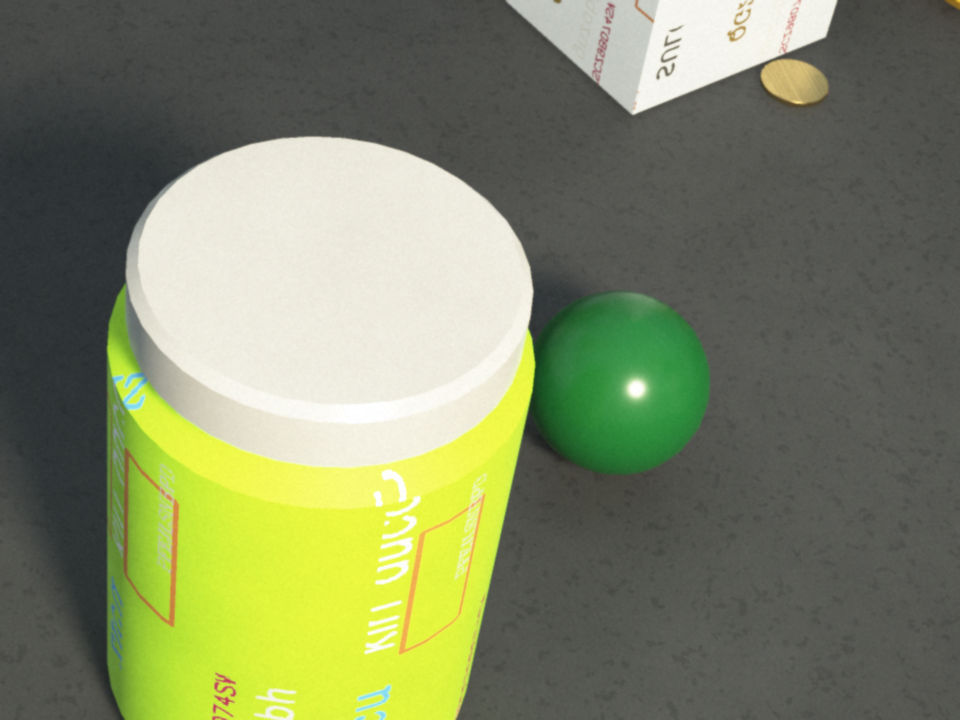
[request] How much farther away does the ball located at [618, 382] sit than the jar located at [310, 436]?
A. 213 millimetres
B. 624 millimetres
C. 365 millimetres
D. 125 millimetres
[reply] D. 125 millimetres
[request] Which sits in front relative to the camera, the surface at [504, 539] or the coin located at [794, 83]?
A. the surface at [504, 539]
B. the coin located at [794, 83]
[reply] A. the surface at [504, 539]
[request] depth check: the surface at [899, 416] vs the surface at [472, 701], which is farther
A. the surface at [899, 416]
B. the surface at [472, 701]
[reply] A. the surface at [899, 416]
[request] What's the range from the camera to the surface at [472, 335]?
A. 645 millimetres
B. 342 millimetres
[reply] B. 342 millimetres
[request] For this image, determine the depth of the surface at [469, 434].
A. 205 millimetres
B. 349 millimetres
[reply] B. 349 millimetres
